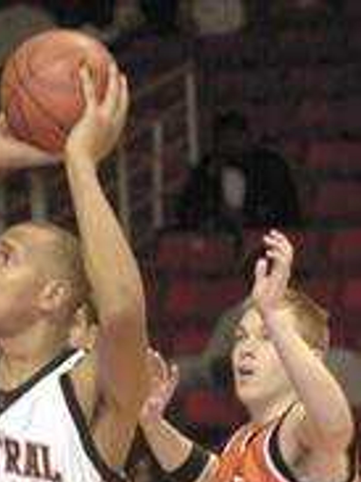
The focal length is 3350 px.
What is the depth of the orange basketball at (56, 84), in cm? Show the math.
Endpoints: (90, 34), (12, 136)
Actual size ≈ 29.6 cm
Size in pixels = sqrt((90 - 12)^2 + (136 - 34)^2) = 128 px
Depth = focal length * actual size / size in pixels = 3350 * 29.6 / 128 = 774.7 cm
